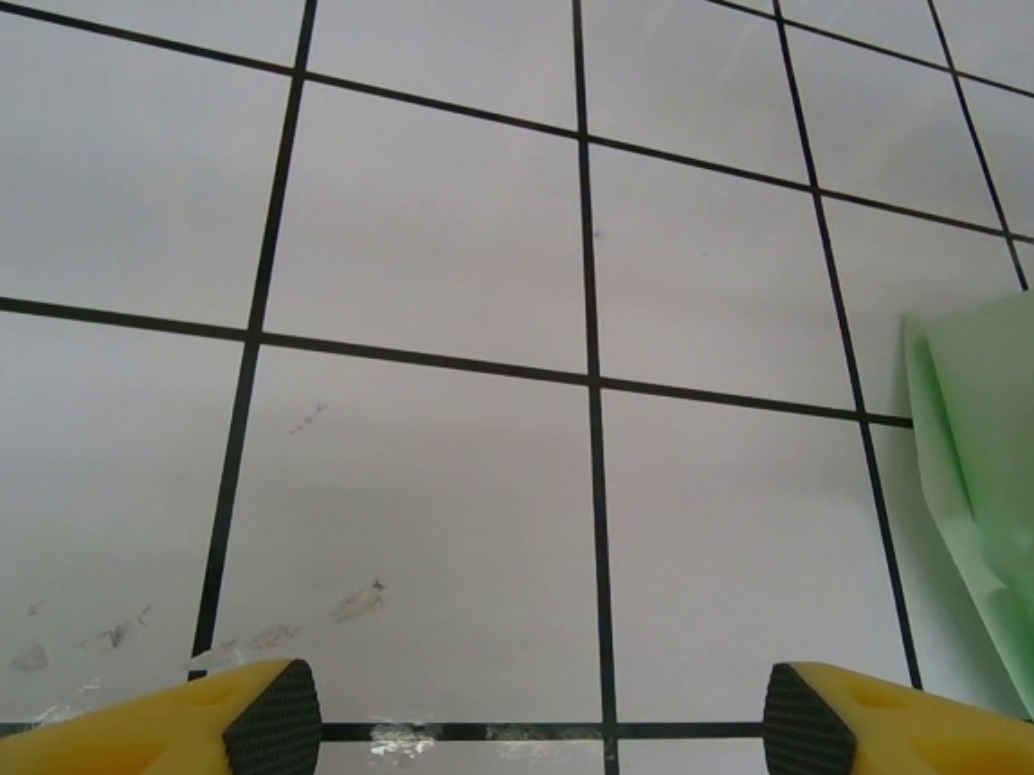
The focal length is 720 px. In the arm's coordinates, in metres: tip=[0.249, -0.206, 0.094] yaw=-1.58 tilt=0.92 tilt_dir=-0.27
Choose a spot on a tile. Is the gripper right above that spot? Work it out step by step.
Tile: pixel (121, 159)
Where the gripper would land: (424, 720)
Offset right in the picture ≈ -0.097 m
Offset up in the picture ≈ 0.148 m
Picture right, in the arm's axes = (cos(yaw), sin(yaw)) = (cos(-1.58), sin(-1.58)) = (-0.009, -1.000)
Picture up, in the arm's axes = (-sin(yaw), cos(yaw)) = (1.000, -0.009)
Move = offset right × picture right + offset up × picture up = -0.097 × (-0.009, -1.000) + 0.148 × (1.000, -0.009) = (0.149, 0.096) m
New position = tip + move = (0.249, -0.206) + (0.149, 0.096) = (0.398, -0.110) m
Distance to move = √(0.149² + 0.096²) = 0.177 m
Lined up (within 0.02 m)? 0.177 ≥ 0.02, so no
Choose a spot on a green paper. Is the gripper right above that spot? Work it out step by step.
Green paper: pixel (970, 377)
Where the gripper would land: (424, 720)
Offset right in the picture ≈ 0.190 m
Offset up in the picture ≈ 0.117 m
Picture right, in the arm's axes = (cos(yaw), sin(yaw)) = (cos(-1.58), sin(-1.58)) = (-0.009, -1.000)
Picture up, in the arm's axes = (-sin(yaw), cos(yaw)) = (1.000, -0.009)
Move = offset right × picture right + offset up × picture up = 0.190 × (-0.009, -1.000) + 0.117 × (1.000, -0.009) = (0.115, -0.191) m
New position = tip + move = (0.249, -0.206) + (0.115, -0.191) = (0.364, -0.397) m
Distance to move = √(0.115² + (-0.191)²) = 0.223 m
Lined up (within 0.02 m)? 0.223 ≥ 0.02, so no
